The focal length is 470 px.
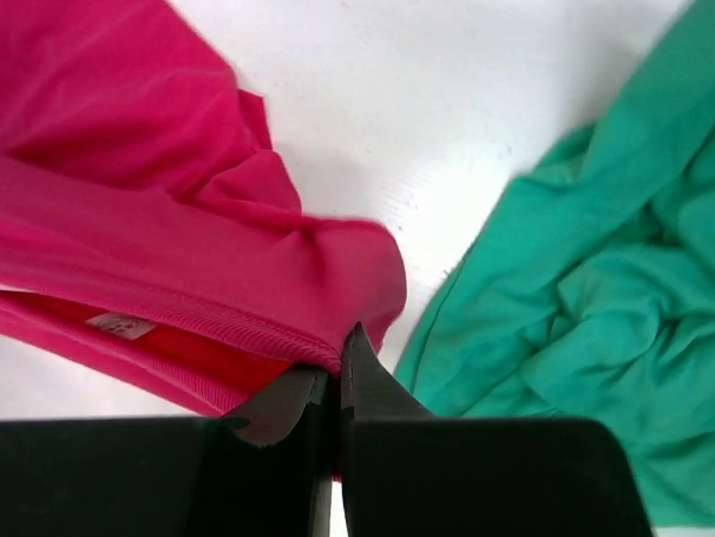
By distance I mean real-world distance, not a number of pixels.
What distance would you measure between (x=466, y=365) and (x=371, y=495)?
27.9 cm

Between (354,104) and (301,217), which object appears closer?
(301,217)

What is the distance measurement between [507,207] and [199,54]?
0.774ft

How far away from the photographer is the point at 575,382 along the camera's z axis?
0.28 m

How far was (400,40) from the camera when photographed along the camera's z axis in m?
0.32

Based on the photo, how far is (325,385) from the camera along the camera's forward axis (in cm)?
9.3

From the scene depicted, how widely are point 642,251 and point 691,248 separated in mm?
27

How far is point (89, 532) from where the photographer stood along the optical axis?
0.095 ft

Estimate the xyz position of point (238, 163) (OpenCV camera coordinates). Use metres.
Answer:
(-0.078, -0.069, 0.309)

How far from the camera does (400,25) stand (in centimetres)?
32.5

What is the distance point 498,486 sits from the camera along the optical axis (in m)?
0.03

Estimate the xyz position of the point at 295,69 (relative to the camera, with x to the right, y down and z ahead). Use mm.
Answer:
(-44, -140, 328)

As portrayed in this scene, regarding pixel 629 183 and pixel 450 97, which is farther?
pixel 450 97

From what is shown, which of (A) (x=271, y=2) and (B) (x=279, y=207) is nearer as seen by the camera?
(B) (x=279, y=207)

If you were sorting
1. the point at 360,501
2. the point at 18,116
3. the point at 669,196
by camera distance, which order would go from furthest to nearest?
the point at 18,116 → the point at 669,196 → the point at 360,501

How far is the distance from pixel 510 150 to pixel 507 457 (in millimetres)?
311

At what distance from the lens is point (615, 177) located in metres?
0.29

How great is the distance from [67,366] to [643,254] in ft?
1.24

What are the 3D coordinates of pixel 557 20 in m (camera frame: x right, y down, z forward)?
(0.137, -0.170, 0.318)

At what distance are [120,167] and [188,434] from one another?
0.32m

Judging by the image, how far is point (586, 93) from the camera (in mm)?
313

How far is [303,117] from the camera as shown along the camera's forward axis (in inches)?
12.79

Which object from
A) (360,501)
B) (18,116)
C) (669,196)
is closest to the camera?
(360,501)
